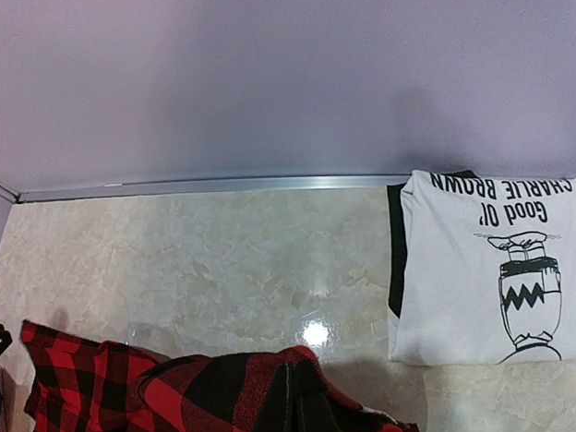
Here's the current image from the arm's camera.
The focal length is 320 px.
For point [176, 251] and point [477, 88], how much farther from the camera is the first?
Around 6.6 inches.
distance camera point [24, 305]
Around 17.1 inches.
What depth does the camera see point [150, 398] at?
Around 6.1 inches.
Pick the farther one: point [204, 27] or point [333, 303].
Point [333, 303].
how far between point [161, 320] and point [176, 251]
Around 3.8 inches.
